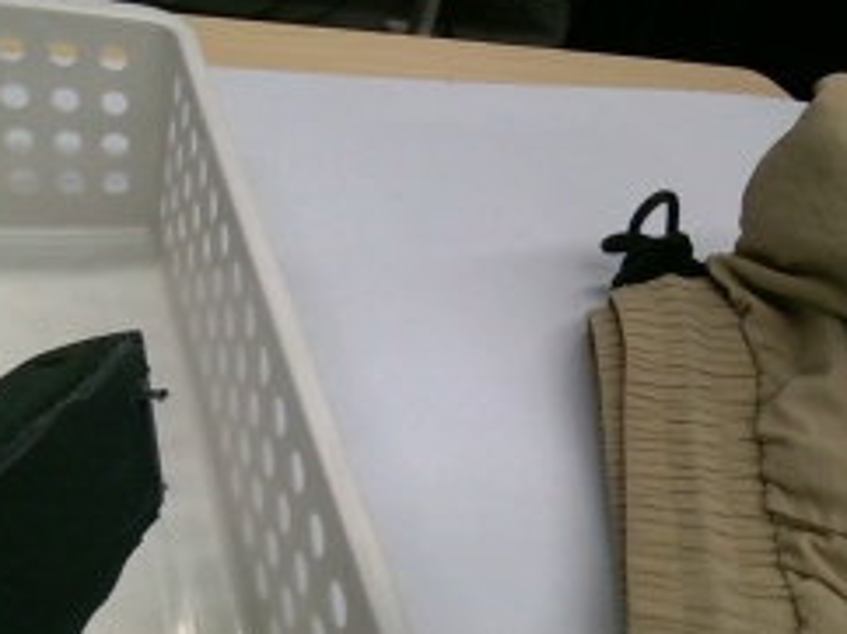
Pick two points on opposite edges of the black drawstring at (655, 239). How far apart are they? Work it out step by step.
Physical size ≈ 3.3 cm
Opposite edges: (611, 253), (685, 231)
Size in the image = √((685 - 611)² + (253 - 231)²) = 77 px
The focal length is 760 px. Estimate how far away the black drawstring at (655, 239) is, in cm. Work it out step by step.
Depth = focal length × physical size / size in the image = 760 × 3.3 / 77 = 32.6 cm
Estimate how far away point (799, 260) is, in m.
0.26
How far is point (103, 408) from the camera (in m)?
0.08
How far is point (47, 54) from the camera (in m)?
0.24
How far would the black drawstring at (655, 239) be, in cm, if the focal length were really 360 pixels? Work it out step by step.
Depth = focal length × physical size / size in the image = 360 × 3.3 / 77 = 15.4 cm
